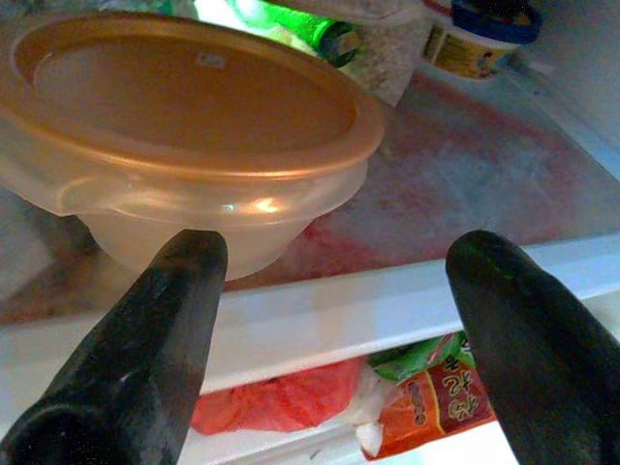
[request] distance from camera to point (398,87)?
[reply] 0.308 meters
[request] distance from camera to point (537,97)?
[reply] 0.381 meters
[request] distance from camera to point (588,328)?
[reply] 0.064 meters
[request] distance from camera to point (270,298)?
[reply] 0.154 meters
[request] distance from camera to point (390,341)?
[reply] 0.163 meters
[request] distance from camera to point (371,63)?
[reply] 0.297 meters
